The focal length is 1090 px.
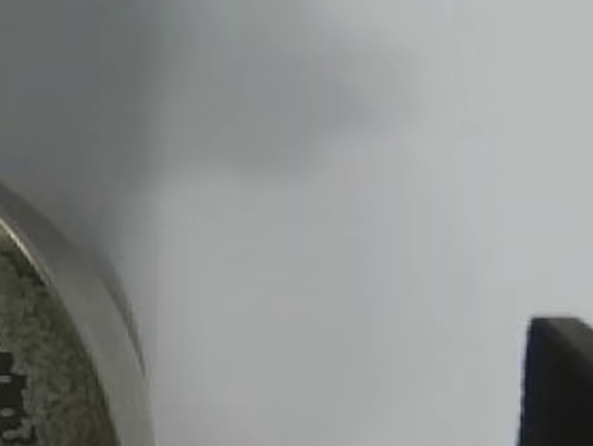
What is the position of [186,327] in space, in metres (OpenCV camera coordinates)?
(-0.034, 0.032, 0.341)

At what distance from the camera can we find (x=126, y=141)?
345mm

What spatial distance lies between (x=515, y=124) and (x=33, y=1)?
0.523 ft

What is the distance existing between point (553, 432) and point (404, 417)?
0.710 feet

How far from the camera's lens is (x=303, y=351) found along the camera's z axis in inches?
13.15

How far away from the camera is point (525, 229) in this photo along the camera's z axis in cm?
32.2

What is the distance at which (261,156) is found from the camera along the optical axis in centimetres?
33.7

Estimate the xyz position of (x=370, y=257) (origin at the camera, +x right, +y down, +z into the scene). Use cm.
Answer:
(2.2, 1.0, 33.0)

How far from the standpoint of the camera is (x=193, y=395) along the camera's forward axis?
341 millimetres

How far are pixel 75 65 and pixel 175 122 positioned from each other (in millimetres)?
39

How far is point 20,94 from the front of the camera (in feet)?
1.155

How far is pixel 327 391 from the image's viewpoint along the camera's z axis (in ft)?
1.092

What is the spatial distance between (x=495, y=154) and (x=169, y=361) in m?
0.118

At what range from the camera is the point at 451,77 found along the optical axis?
1.068ft

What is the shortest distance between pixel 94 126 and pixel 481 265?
12.8 centimetres

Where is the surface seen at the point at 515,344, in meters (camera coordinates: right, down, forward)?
(0.062, 0.034, 0.322)

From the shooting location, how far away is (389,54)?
329mm

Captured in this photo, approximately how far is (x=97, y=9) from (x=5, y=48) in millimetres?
34
